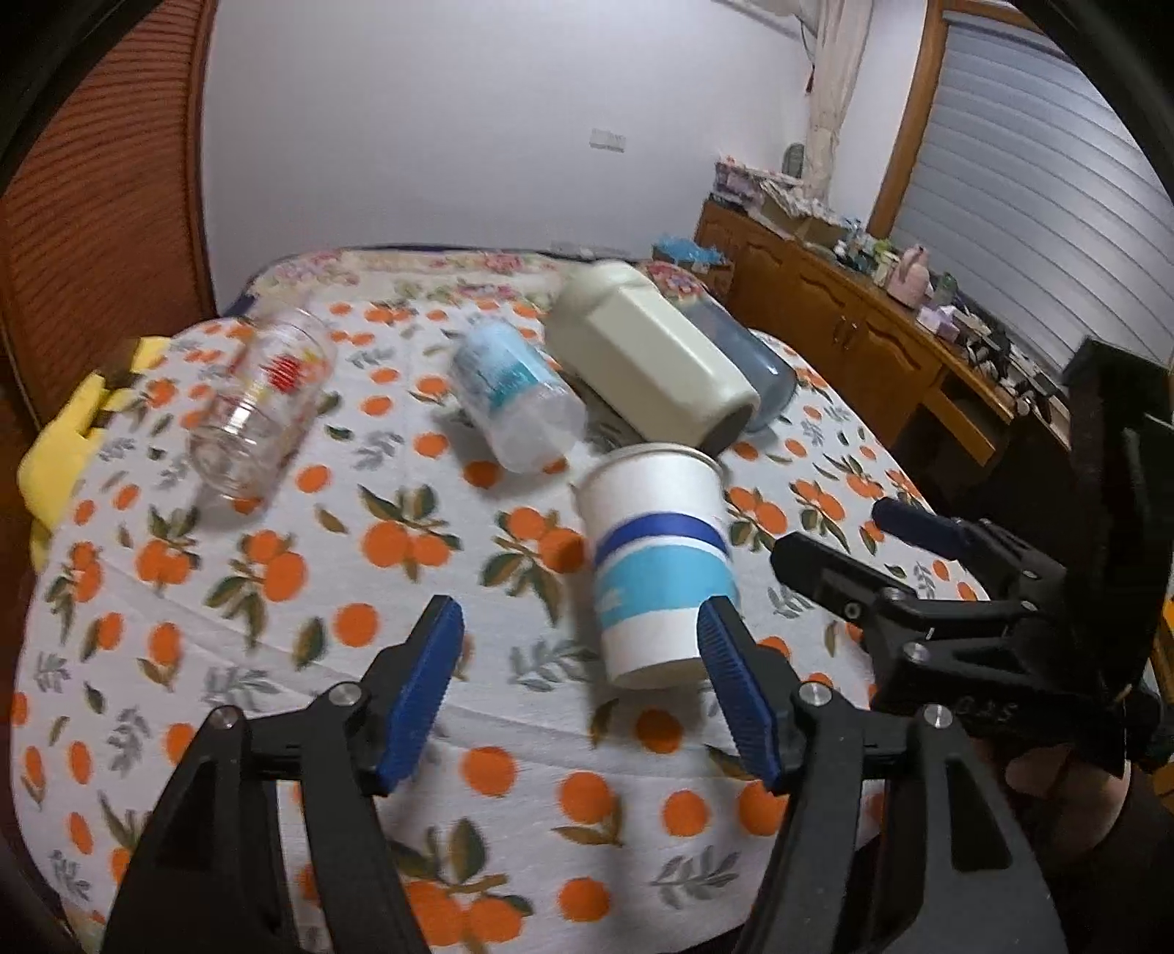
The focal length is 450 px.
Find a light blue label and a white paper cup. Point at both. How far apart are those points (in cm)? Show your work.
Light blue label: pixel (654, 577), depth ≈ 15.2 cm
White paper cup: pixel (650, 501), depth ≈ 16.8 cm
Offset in the image plane ≈ 2.6 cm
Depth offset = 16.8 - 15.2 = 1.6 cm
Total distance = sqrt(offset in the image plane^2 + depth offset^2) = sqrt(2.6^2 + 1.6^2) = 3.1 cm
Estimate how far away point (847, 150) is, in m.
1.43
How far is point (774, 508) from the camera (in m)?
0.28
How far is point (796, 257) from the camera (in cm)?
148.5
